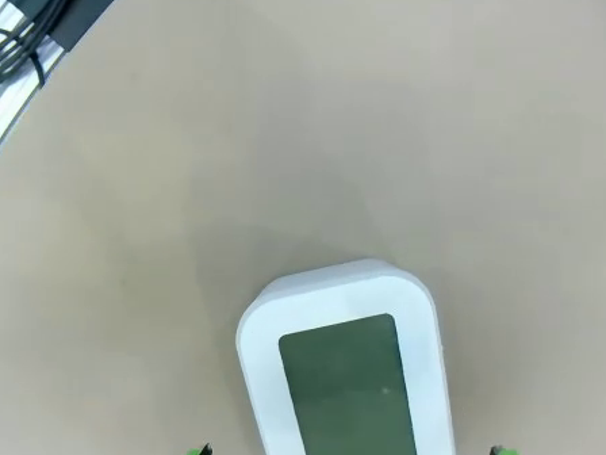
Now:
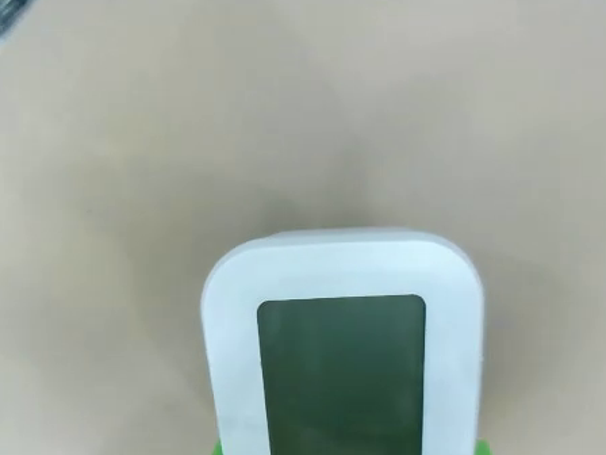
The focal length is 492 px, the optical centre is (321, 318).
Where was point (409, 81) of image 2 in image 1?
[420, 162]
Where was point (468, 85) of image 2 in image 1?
[474, 164]
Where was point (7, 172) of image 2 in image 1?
[34, 241]
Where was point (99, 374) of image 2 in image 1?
[130, 431]
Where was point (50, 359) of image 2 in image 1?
[82, 417]
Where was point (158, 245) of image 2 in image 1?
[187, 316]
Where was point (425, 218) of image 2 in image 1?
[434, 289]
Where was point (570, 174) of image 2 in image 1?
[565, 242]
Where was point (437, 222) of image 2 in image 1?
[445, 292]
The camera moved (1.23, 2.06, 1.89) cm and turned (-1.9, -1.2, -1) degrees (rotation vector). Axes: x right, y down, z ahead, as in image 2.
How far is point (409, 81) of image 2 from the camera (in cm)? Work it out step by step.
Match in image 1: (420, 162)
Lens distortion: too large to triangulate
Estimated depth ≈ 17.2 cm
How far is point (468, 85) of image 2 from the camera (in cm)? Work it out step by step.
Match in image 1: (474, 164)
Lens distortion: too large to triangulate
Estimated depth ≈ 17.1 cm
